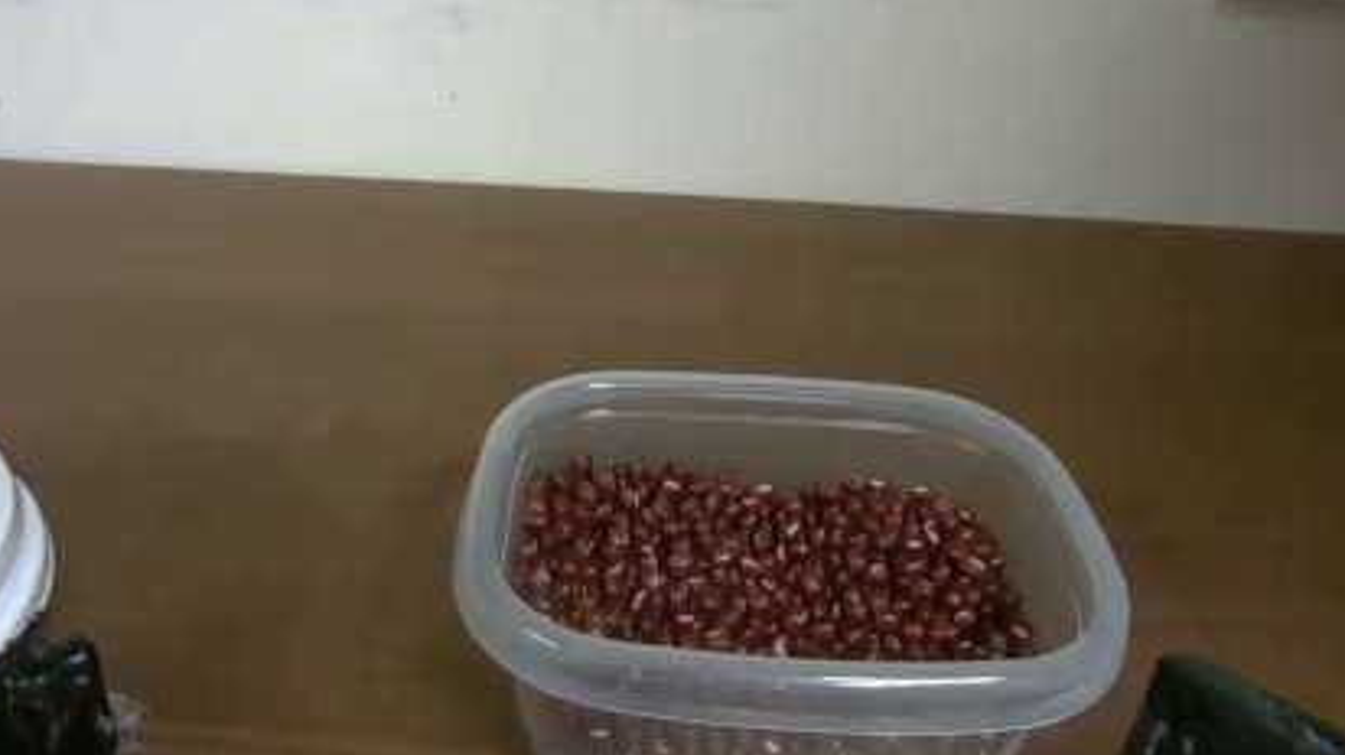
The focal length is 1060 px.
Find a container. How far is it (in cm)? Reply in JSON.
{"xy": [688, 733], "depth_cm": 24.2}
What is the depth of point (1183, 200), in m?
0.631
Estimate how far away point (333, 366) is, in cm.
44.7
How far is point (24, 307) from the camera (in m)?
0.471
